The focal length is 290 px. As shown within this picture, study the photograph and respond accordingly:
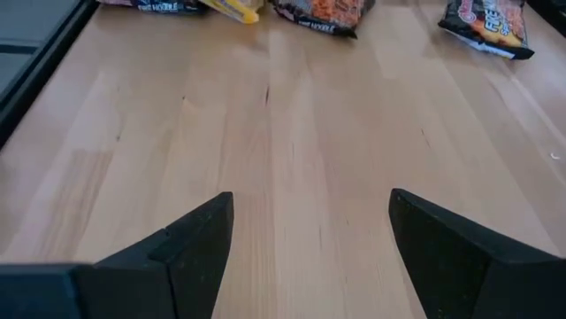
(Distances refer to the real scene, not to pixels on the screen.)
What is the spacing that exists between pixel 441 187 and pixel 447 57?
223 millimetres

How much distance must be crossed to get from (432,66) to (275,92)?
21.6 centimetres

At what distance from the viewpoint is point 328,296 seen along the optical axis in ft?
0.65

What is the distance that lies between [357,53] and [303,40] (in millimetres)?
73

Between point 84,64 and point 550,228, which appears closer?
point 550,228

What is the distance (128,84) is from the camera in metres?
0.30

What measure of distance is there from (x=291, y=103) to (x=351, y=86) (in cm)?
7.9

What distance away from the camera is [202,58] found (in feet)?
1.11

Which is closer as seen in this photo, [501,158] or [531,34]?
[501,158]

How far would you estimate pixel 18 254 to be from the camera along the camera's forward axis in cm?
19.4

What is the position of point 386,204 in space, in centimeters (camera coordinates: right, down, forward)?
(8.8, 3.8, 24.4)

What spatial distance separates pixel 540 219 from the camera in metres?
0.25

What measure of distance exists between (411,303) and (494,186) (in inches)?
5.82

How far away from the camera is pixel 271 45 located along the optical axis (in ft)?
1.20

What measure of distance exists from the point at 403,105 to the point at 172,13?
324 millimetres

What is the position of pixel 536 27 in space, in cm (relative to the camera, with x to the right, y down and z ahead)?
(40.8, -21.1, 45.8)

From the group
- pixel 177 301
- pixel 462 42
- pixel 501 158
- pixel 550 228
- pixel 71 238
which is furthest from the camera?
pixel 462 42

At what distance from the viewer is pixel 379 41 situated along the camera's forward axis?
0.40 metres

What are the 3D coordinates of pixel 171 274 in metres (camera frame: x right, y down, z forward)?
(-0.023, 0.024, 0.061)

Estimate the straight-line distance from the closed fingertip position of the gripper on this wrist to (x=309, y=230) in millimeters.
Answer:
121

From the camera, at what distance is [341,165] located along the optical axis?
26.4 centimetres

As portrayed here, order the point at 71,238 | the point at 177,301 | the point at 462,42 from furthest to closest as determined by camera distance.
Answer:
the point at 462,42 → the point at 71,238 → the point at 177,301

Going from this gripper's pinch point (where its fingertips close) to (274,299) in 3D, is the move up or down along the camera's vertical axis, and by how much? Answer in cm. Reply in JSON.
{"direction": "down", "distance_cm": 7.5}

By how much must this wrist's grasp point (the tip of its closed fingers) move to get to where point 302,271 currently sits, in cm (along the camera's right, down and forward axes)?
(0.4, 6.1, 9.6)

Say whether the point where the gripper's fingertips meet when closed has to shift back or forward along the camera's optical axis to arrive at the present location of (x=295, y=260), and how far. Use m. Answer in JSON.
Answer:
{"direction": "forward", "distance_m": 0.100}

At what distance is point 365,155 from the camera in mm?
274
